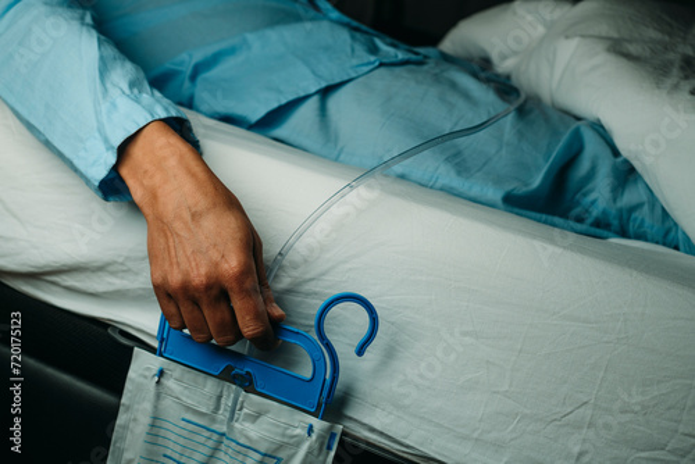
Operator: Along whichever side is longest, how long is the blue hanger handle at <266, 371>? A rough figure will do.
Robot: approx. 16 centimeters
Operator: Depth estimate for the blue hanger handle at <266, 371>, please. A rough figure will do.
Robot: approx. 57 centimeters
